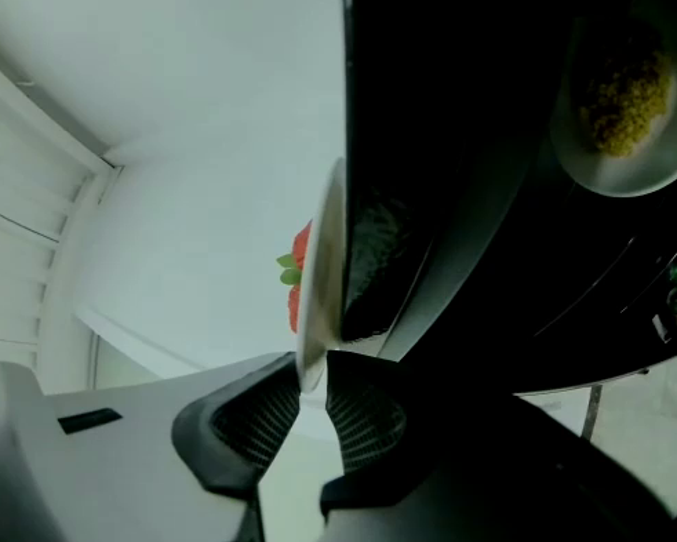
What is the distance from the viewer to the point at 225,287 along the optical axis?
0.641 m

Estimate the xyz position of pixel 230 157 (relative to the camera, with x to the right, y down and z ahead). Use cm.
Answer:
(-45.2, -47.6, 73.9)

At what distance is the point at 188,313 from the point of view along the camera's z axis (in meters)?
0.638

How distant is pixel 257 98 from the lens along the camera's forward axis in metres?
0.580

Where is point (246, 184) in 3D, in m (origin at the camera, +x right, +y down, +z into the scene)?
(-0.349, -0.328, 0.704)

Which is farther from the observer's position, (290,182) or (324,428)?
(290,182)

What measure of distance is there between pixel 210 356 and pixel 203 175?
736mm

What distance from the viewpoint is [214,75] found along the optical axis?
0.468 m

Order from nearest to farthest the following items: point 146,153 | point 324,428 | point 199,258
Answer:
point 324,428
point 199,258
point 146,153

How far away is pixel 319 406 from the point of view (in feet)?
1.797

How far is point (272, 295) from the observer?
0.621 metres

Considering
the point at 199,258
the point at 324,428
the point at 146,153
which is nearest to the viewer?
the point at 324,428

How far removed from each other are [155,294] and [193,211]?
378 mm

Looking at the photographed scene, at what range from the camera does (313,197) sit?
2.151 ft

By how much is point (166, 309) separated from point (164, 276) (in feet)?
0.441

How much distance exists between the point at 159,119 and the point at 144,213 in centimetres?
46.5

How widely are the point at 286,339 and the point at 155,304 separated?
58.1 cm

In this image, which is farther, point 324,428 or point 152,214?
point 152,214

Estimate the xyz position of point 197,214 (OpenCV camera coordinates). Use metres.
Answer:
(-0.562, -0.220, 0.709)

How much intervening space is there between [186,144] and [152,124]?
20.6 cm

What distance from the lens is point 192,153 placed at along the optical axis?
2.570 ft

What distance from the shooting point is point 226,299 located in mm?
633
